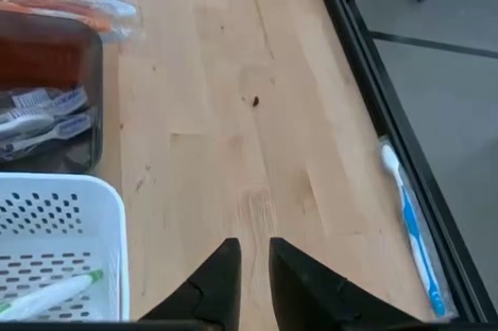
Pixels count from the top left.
The axial distance from the jaws to the toothbrush seen at [391, 162] is 26.7 centimeters.
With respect to the fingers, the toothbrush seen at [391, 162] is located on the right.
